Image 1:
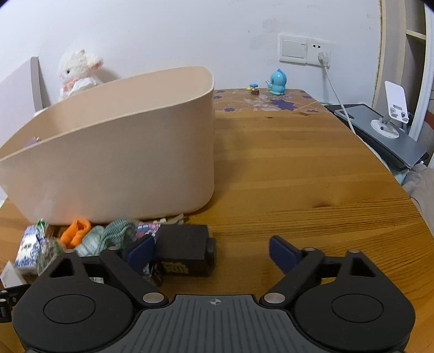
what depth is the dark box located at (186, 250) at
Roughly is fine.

About 15 centimetres.

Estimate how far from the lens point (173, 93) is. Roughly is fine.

I'd estimate 30 centimetres.

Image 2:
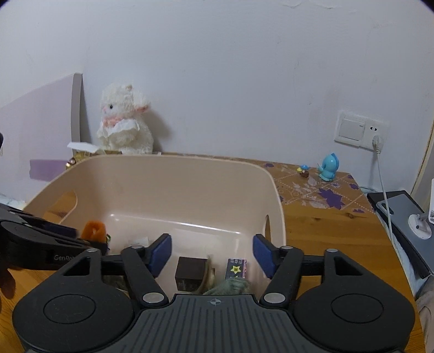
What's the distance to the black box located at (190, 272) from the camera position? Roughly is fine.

Looks like 21 centimetres.

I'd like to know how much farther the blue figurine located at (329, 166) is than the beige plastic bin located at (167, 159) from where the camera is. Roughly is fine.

17 centimetres more distance.

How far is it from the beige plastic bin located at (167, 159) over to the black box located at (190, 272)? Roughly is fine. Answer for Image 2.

Straight line: 16 centimetres.

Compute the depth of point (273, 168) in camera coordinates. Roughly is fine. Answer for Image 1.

Point (273, 168) sits about 26 centimetres away.

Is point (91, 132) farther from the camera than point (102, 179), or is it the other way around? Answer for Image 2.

It would be point (91, 132).

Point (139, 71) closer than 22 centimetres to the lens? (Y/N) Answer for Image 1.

N

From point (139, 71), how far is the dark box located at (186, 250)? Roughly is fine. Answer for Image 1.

I'd say 57 centimetres.

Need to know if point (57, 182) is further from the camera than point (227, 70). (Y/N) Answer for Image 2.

N

